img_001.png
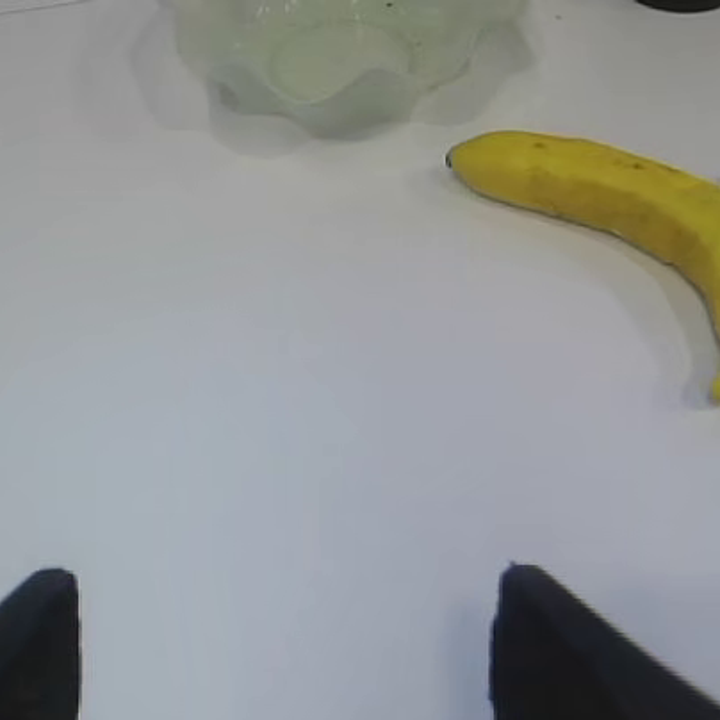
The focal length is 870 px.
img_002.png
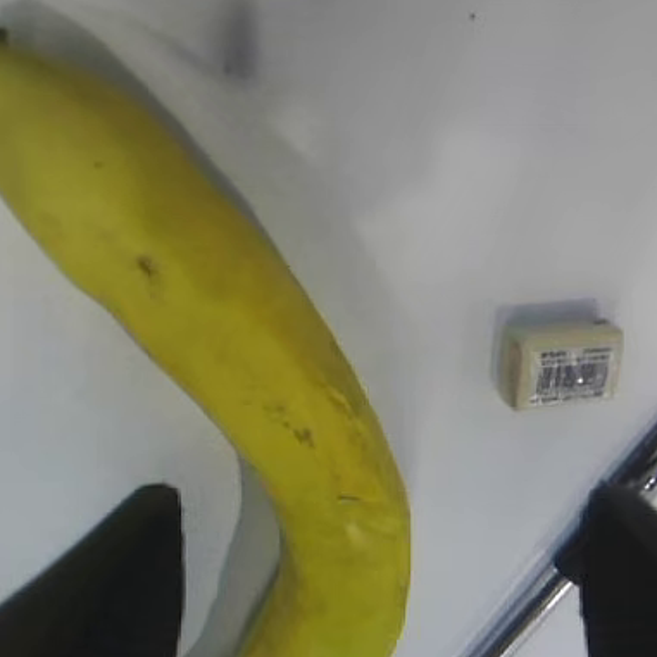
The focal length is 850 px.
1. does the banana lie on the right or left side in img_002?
left
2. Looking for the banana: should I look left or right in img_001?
right
